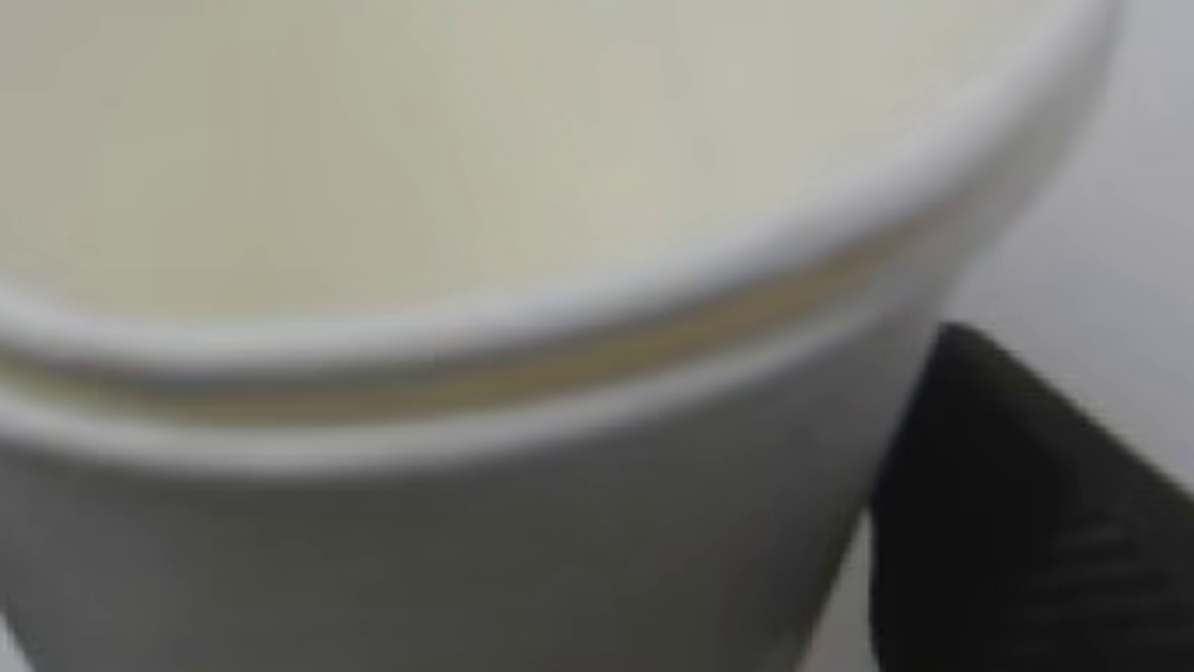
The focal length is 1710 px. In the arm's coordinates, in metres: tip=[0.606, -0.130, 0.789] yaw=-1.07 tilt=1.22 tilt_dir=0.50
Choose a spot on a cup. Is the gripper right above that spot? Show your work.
Cup: at (383, 15)
Spot straight below the gripper: (415, 635)
Offset right in the picture ≈ -0.004 m
Offset up in the picture ≈ 0.026 m
Picture right, in the arm's axes = (cos(yaw), sin(yaw)) = (cos(-1.07), sin(-1.07)) = (0.480, -0.877)
Picture up, in the arm's axes = (-sin(yaw), cos(yaw)) = (0.877, 0.480)
Move = offset right * picture right + offset up * picture up = -0.004 * (0.480, -0.877) + 0.026 * (0.877, 0.480) = (0.021, 0.016) m
Target = tip + move = (0.606, -0.130) + (0.021, 0.016) = (0.627, -0.114) m
Distance to move = sqrt(0.021^2 + 0.016^2) = 0.026 m
Lined up (within 0.02 m)? 0.026 >= 0.02, so no
